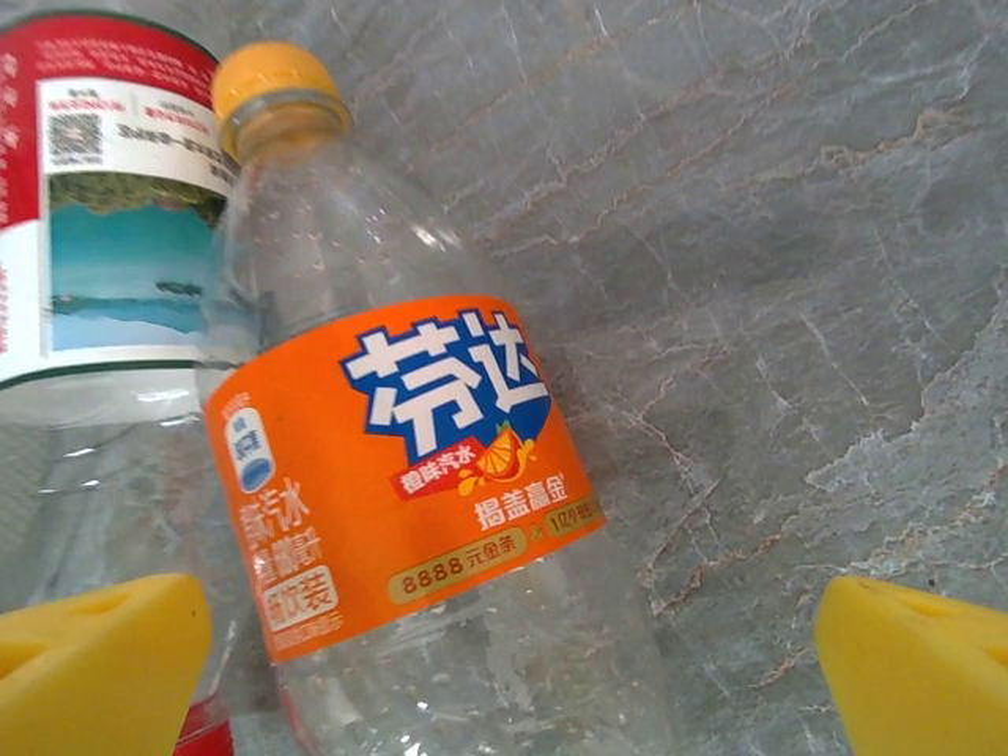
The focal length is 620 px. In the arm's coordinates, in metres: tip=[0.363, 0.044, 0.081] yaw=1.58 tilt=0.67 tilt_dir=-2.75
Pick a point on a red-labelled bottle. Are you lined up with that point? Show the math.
Red-labelled bottle: at (95, 237)
Where the gripper would land if lowered vertically: (518, 600)
Offset right in the image ~ -0.101 m
Offset up in the image ~ 0.072 m
Image right, in the arm's axes = (cos(yaw), sin(yaw)) = (cos(1.58), sin(1.58)) = (-0.009, 1.000)
Image up, in the arm's axes = (-sin(yaw), cos(yaw)) = (-1.000, -0.009)
Move = offset right * image right + offset up * image up = -0.101 * (-0.009, 1.000) + 0.072 * (-1.000, -0.009) = (-0.071, -0.102) m
Target = tip + move = (0.363, 0.044) + (-0.071, -0.102) = (0.292, -0.058) m
Distance to move = sqrt((-0.071)**2 + (-0.102)**2) = 0.124 m
Lined up (within 0.02 m)? 0.124 >= 0.02, so no
